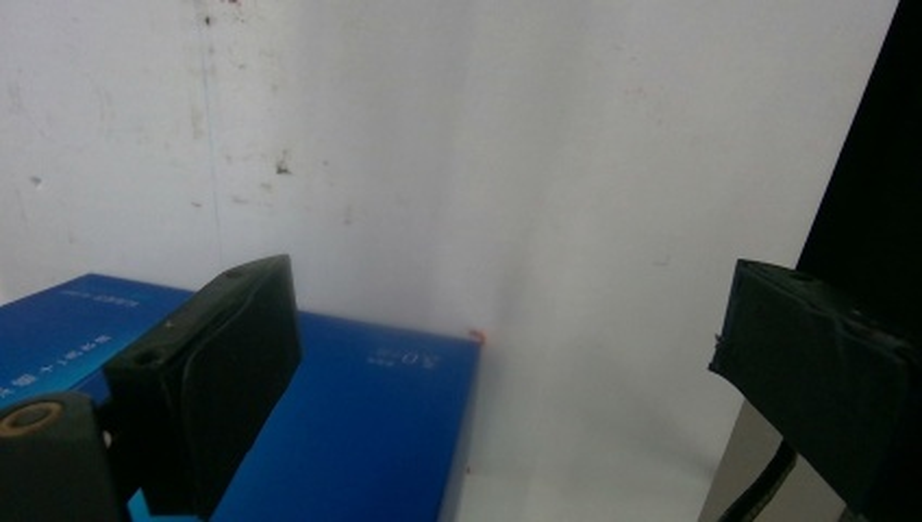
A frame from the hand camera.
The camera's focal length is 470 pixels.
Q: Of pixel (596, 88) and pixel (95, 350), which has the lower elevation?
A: pixel (596, 88)
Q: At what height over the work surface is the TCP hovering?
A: 12.5 cm
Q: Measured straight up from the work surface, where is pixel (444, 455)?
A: 8.8 cm
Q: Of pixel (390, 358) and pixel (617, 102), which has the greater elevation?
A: pixel (390, 358)
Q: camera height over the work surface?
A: 22.9 cm
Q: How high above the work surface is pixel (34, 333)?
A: 6.6 cm
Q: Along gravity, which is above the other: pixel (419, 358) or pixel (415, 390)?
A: pixel (415, 390)
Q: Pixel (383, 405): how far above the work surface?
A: 6.6 cm
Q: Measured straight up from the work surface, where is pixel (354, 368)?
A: 4.5 cm
